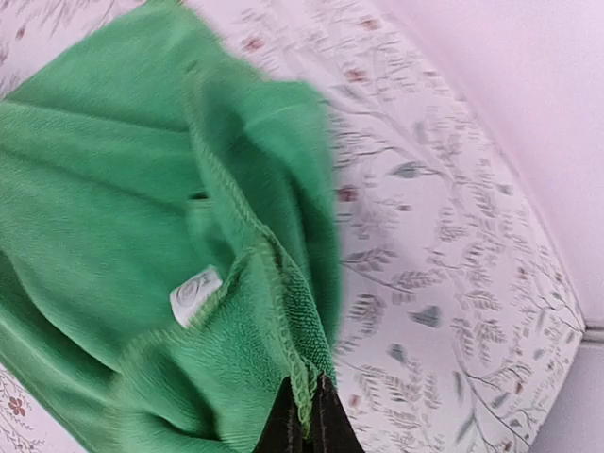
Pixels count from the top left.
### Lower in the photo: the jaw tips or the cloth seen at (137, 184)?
The jaw tips are lower in the photo.

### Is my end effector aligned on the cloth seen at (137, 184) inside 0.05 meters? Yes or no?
No

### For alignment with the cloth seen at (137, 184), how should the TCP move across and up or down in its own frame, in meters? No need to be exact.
The gripper should go 0.10 meters to the left and 0.03 meters up.

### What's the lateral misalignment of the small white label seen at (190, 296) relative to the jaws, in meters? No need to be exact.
That's 0.06 meters to the left.

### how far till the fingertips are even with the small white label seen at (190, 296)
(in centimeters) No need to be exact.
Roughly 7 centimeters.

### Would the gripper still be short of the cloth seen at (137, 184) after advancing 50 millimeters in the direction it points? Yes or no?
Yes

